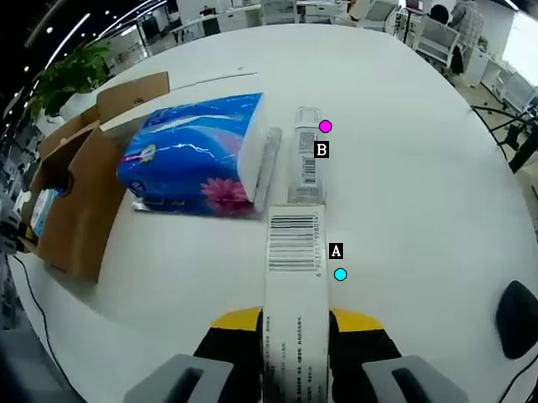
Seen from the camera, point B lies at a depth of 22 cm.
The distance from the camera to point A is 14 cm.
